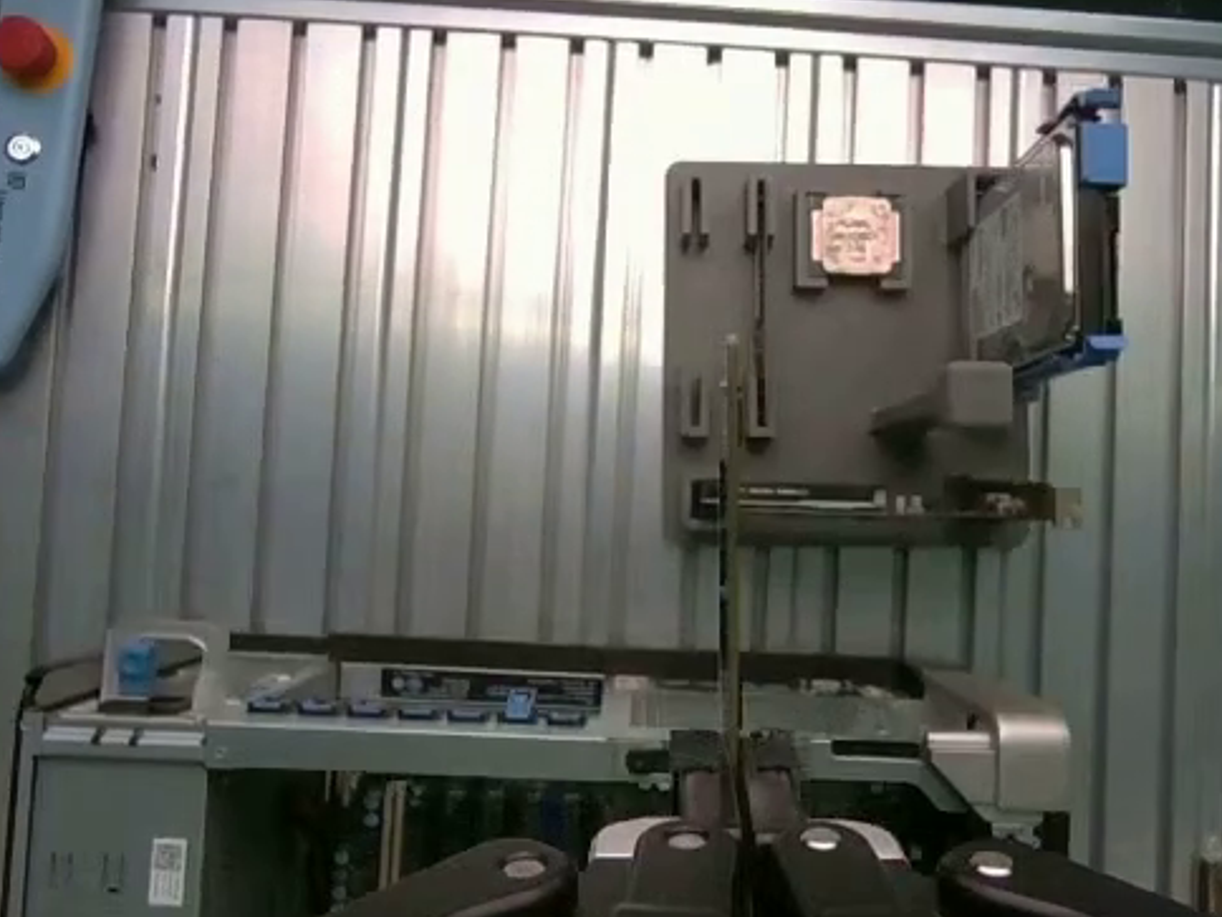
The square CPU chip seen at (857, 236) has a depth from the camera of 552 millimetres.
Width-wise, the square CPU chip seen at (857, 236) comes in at 49 millimetres.
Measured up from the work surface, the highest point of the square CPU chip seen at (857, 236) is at 23 millimetres.
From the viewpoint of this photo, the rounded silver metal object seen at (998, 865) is 101 millimetres away.
